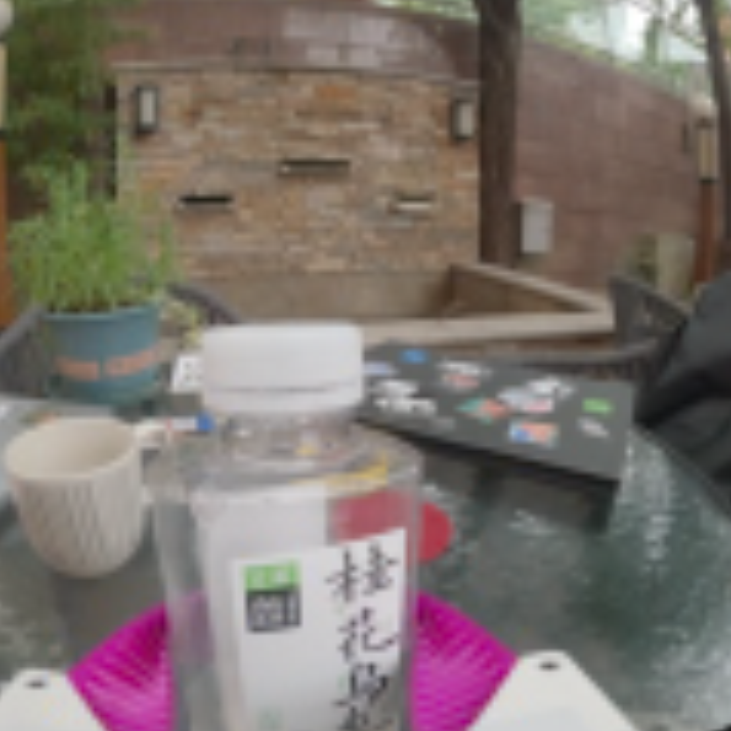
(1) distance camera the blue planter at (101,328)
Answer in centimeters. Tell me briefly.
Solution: 52 cm or so.
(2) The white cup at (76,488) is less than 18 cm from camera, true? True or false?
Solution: False.
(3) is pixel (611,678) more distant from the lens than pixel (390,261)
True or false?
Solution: False.
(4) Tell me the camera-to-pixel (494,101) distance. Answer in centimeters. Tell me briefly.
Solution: The camera is 353 cm from pixel (494,101).
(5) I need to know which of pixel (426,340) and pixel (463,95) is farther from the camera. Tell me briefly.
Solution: I'd go with pixel (463,95).
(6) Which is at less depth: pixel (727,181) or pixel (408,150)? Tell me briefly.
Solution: Pixel (408,150) is closest.
